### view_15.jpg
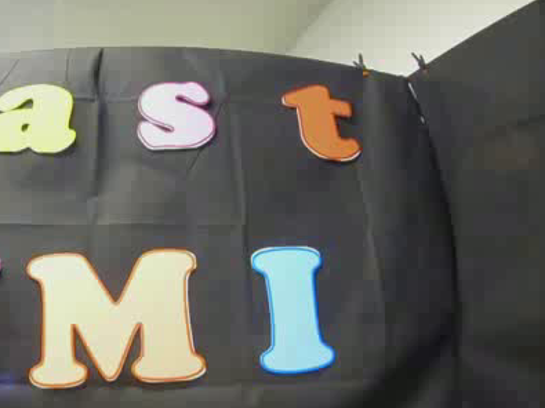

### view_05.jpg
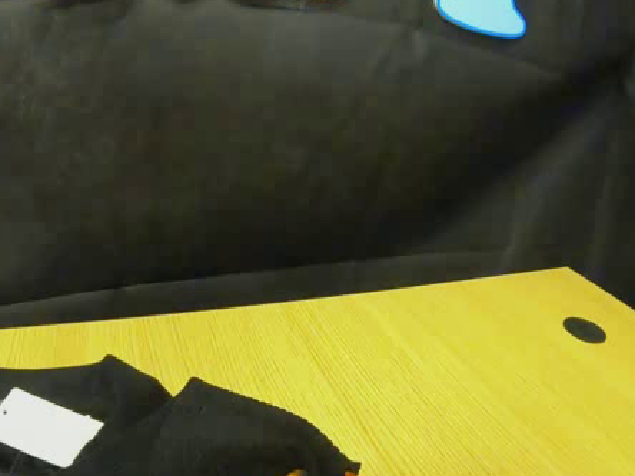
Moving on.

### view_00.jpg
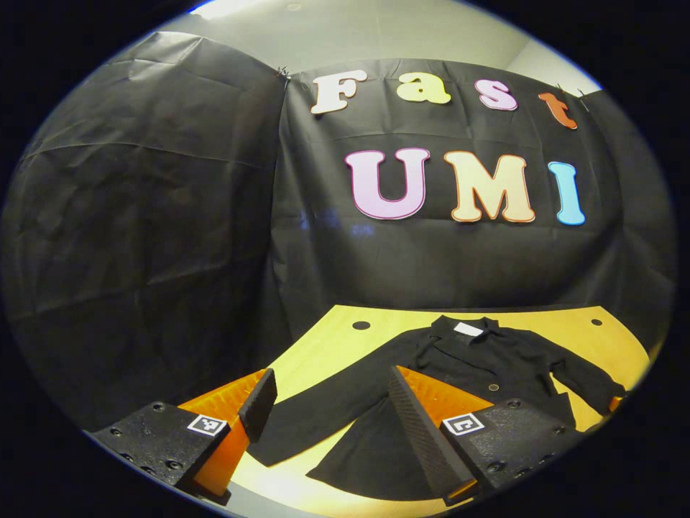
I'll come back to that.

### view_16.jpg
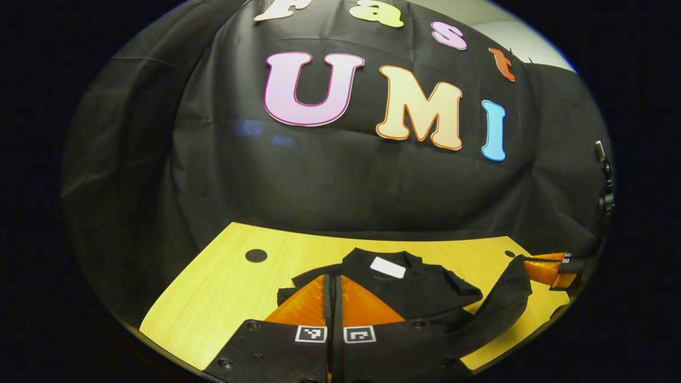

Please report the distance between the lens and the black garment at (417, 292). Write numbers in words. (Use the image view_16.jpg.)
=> thirty centimetres
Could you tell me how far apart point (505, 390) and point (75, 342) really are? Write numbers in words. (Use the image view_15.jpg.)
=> ninety-four centimetres
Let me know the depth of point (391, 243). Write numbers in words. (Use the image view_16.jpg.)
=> fifty-one centimetres
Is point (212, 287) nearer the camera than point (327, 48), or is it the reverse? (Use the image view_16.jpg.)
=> point (212, 287)
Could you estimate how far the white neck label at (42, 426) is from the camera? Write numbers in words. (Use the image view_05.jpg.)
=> twenty-two centimetres
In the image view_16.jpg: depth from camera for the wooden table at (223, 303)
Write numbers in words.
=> twenty-one centimetres
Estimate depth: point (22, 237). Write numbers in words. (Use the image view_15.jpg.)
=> eighty-five centimetres
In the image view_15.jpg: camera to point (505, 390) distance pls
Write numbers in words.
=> eighty-five centimetres
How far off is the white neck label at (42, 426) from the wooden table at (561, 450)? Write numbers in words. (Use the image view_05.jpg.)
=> thirty-five centimetres
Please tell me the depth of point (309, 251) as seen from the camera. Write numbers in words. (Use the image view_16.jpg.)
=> forty-two centimetres
